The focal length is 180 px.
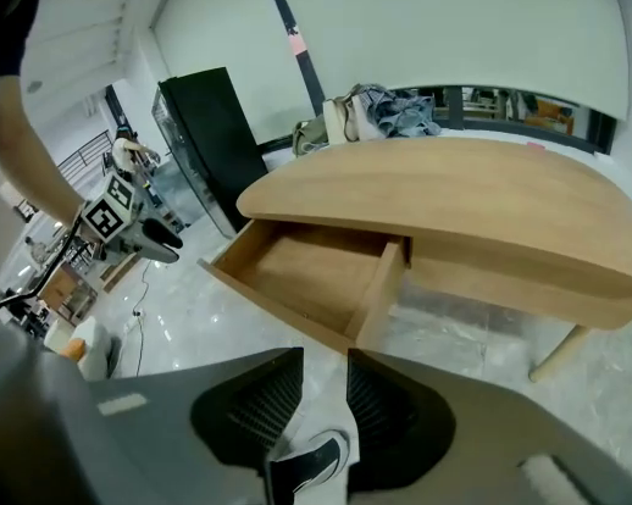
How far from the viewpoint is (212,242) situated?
1460 mm

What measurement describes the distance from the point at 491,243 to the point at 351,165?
1.114 feet

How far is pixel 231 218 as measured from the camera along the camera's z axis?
105.4 centimetres

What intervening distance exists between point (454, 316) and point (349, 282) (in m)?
0.447

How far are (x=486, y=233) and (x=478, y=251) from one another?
0.039 metres

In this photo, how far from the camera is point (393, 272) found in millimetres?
228

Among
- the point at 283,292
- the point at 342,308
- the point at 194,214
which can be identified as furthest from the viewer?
the point at 194,214

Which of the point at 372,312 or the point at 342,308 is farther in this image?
the point at 342,308

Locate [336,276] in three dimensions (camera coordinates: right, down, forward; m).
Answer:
(0.034, 0.041, 0.311)

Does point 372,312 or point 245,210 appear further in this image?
point 245,210

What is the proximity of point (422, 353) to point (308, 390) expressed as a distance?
1.155ft

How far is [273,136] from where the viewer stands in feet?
4.453

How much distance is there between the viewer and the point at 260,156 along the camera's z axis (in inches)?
42.10

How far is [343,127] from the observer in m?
0.862

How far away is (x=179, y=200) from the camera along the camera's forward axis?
6.333 feet

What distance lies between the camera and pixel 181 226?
2.140 meters

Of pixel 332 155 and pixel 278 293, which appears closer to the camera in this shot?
pixel 278 293

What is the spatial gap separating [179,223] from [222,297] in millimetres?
1937

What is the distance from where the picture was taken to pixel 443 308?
19.95 inches

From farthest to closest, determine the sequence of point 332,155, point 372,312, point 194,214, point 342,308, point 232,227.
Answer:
point 194,214
point 232,227
point 332,155
point 342,308
point 372,312

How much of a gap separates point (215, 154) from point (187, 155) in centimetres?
15.2

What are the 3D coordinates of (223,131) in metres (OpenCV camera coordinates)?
(-0.505, -0.661, 0.851)

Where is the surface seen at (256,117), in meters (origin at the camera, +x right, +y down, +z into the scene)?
(-0.495, -1.109, 1.299)
